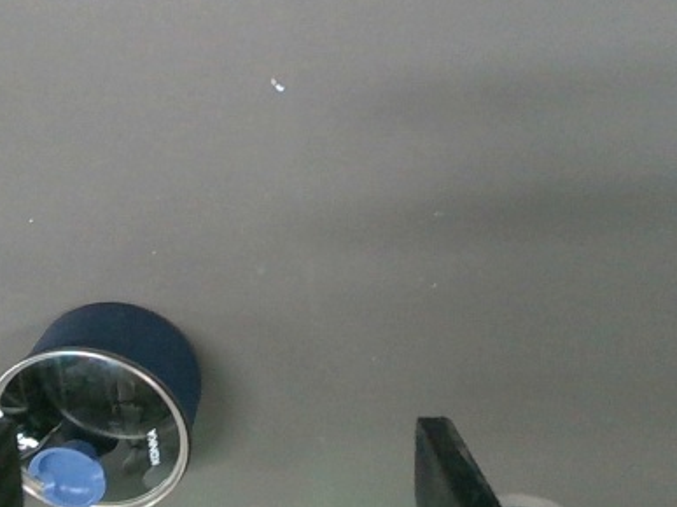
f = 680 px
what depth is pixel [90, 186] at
approximately 54.5cm
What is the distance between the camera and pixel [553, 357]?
approximately 61.7cm
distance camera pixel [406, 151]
approximately 53.4cm
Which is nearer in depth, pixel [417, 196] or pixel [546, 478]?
pixel [417, 196]
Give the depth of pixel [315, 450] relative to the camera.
approximately 66.3cm
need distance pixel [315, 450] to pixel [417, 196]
approximately 27.3cm
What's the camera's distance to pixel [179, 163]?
approximately 53.7cm
